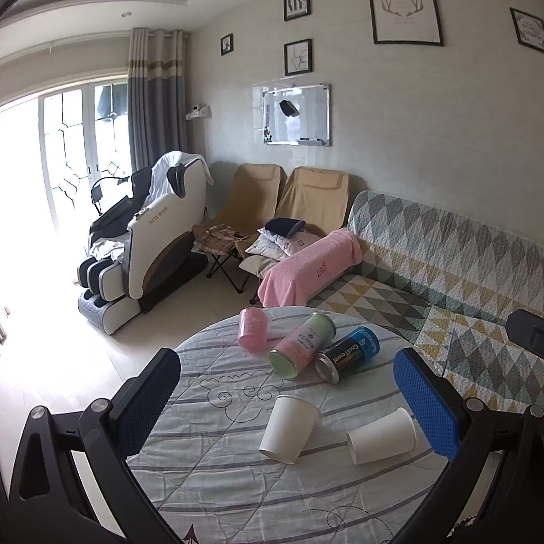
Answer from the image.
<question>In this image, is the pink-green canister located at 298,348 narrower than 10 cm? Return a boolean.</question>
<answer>true</answer>
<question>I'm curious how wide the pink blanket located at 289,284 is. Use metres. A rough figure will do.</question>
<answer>Close to 0.20 m.</answer>
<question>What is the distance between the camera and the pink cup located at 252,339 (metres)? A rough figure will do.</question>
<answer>The depth is 0.47 m.</answer>
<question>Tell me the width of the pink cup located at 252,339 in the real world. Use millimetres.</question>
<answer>It's about 53 mm across.</answer>
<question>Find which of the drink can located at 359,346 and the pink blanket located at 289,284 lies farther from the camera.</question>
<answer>I'd go with the pink blanket.</answer>
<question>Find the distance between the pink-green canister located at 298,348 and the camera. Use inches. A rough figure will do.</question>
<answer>Around 16 in.</answer>
